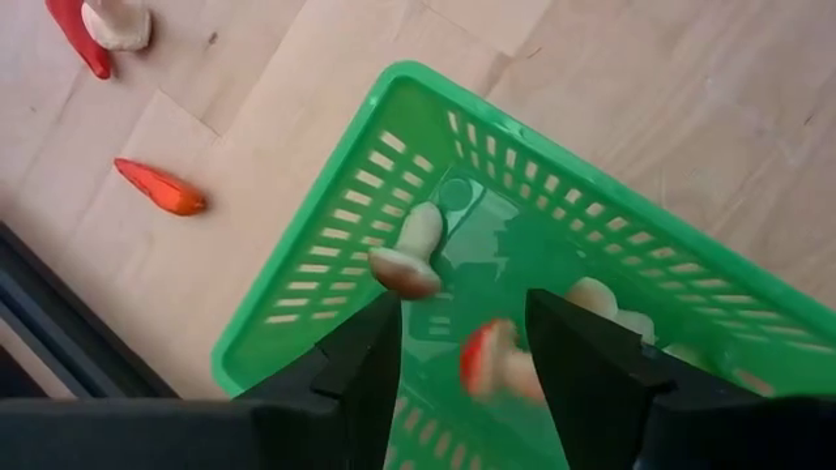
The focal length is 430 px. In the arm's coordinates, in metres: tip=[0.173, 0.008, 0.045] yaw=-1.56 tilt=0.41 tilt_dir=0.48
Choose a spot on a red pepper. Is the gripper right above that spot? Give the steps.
Red pepper: pixel (76, 31)
Spot straight below the gripper: (476, 290)
Error right in the picture ≈ -0.192 m
Error up in the picture ≈ 0.121 m
Picture right, in the arm's axes = (cos(yaw), sin(yaw)) = (cos(-1.56), sin(-1.56)) = (0.011, -1.000)
Picture up, in the arm's axes = (-sin(yaw), cos(yaw)) = (1.000, 0.011)
Move = error right × picture right + error up × picture up = -0.192 × (0.011, -1.000) + 0.121 × (1.000, 0.011) = (0.119, 0.193) m
Target = tip + move = (0.173, 0.008) + (0.119, 0.193) = (0.292, 0.201) m
Length of the move = √(0.119² + 0.193²) = 0.227 m
Lined up (within 0.02 m)? 0.227 ≥ 0.02, so no
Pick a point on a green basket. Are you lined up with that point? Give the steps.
Green basket: pixel (550, 226)
Spot straight below the gripper: (476, 290)
Error right in the picture ≈ 0.027 m
Error up in the picture ≈ 0.025 m
Picture right, in the arm's axes = (cos(yaw), sin(yaw)) = (cos(-1.56), sin(-1.56)) = (0.011, -1.000)
Picture up, in the arm's axes = (-sin(yaw), cos(yaw)) = (1.000, 0.011)
Move = error right × picture right + error up × picture up = 0.027 × (0.011, -1.000) + 0.025 × (1.000, 0.011) = (0.025, -0.027) m
Target = tip + move = (0.173, 0.008) + (0.025, -0.027) = (0.198, -0.019) m
Length of the move = √(0.025² + (-0.027)²) = 0.037 m
Lined up (within 0.02 m)? 0.037 ≥ 0.02, so no
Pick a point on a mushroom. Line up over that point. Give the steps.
Mushroom: pixel (399, 263)
Spot straight below the gripper: (476, 290)
Error right in the picture ≈ -0.025 m
Error up in the picture ≈ 0.012 m
Picture right, in the arm's axes = (cos(yaw), sin(yaw)) = (cos(-1.56), sin(-1.56)) = (0.011, -1.000)
Picture up, in the arm's axes = (-sin(yaw), cos(yaw)) = (1.000, 0.011)
Move = error right × picture right + error up × picture up = -0.025 × (0.011, -1.000) + 0.012 × (1.000, 0.011) = (0.012, 0.025) m
Target = tip + move = (0.173, 0.008) + (0.012, 0.025) = (0.185, 0.033) m
Length of the move = √(0.012² + 0.025²) = 0.028 m
Already lined up (within 0.02 m)? 0.028 ≥ 0.02, so no
